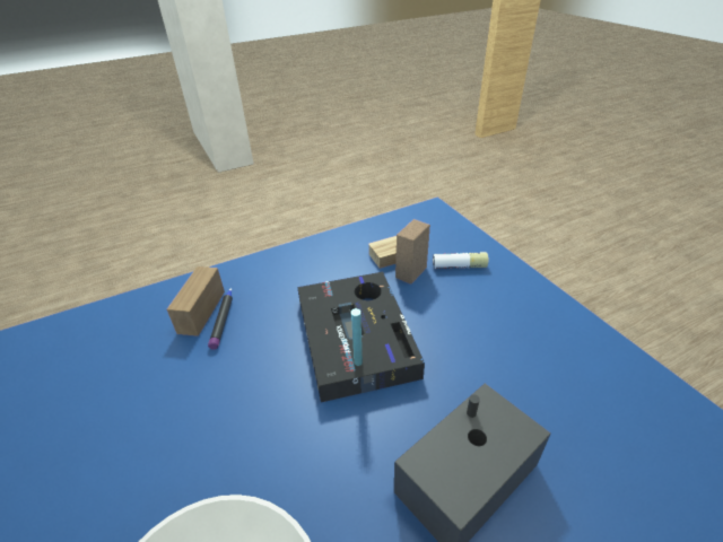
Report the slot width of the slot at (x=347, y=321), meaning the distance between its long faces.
2.5 cm
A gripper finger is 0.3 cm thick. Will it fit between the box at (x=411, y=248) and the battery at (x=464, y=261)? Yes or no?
yes
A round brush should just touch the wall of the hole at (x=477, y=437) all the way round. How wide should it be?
1.4 cm
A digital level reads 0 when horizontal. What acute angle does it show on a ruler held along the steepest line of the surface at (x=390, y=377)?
90°
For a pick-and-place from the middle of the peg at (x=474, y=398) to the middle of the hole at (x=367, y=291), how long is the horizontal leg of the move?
18.5 cm
